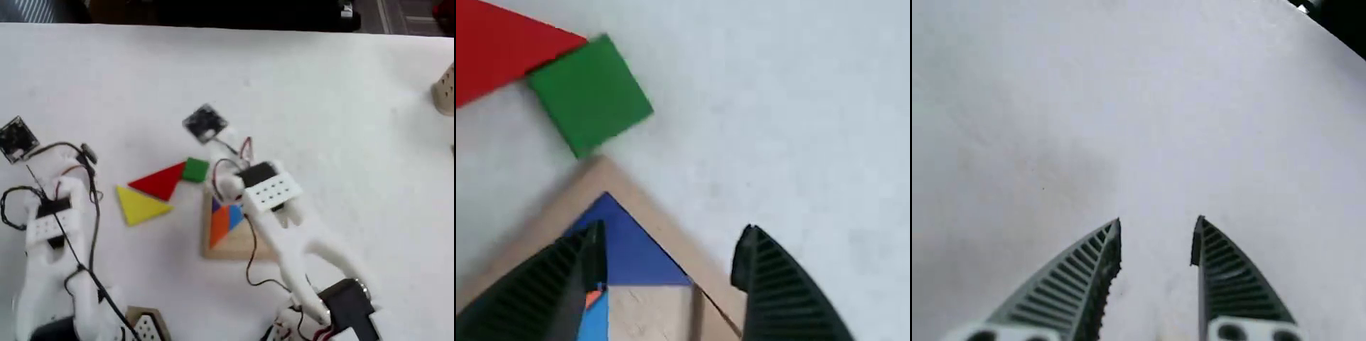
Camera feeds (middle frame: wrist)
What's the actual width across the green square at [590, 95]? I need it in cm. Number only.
3.6

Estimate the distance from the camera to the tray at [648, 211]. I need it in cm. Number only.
17.1

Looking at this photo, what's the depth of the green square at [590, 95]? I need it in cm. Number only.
16.6

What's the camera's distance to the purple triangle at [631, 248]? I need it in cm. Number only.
17.0

